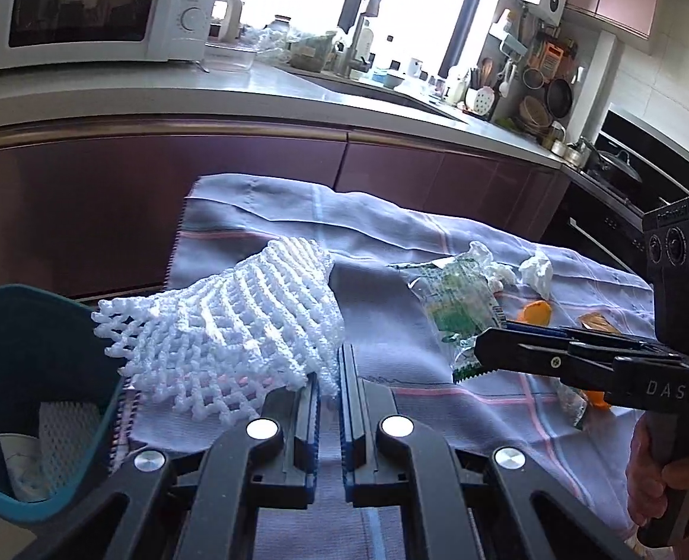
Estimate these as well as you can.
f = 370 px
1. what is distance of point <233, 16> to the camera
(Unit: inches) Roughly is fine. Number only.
28
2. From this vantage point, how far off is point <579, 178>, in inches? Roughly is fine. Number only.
58
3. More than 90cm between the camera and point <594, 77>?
Yep.
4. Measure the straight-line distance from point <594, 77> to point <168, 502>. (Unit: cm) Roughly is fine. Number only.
253
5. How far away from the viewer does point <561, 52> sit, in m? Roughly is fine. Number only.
1.62
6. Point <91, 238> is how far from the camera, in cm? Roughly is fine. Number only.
48
